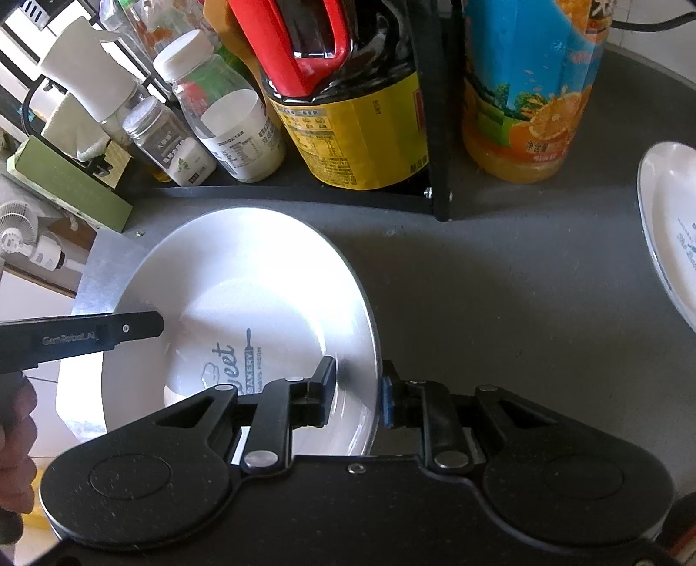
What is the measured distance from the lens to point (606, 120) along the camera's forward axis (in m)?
0.203

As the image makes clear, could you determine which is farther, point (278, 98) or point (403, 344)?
point (403, 344)

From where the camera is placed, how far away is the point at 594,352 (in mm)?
165

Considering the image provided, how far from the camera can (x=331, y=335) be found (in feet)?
0.516

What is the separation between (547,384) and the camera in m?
0.169

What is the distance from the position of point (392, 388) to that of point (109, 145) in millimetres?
405

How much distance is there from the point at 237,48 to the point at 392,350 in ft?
0.736

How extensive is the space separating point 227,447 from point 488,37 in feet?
0.635

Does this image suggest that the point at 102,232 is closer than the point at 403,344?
No

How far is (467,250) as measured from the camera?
207mm

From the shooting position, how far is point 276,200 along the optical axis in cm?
25.4

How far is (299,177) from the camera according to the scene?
244 mm

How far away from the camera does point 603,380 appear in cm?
15.8

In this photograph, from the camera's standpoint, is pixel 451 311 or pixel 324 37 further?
pixel 451 311

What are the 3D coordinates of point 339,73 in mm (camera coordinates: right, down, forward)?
(-9, -101, 127)

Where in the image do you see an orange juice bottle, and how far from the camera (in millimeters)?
[530, 87], 124 millimeters

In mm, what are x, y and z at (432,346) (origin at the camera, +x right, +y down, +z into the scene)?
(47, 36, 195)

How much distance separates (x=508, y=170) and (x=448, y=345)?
0.127 meters
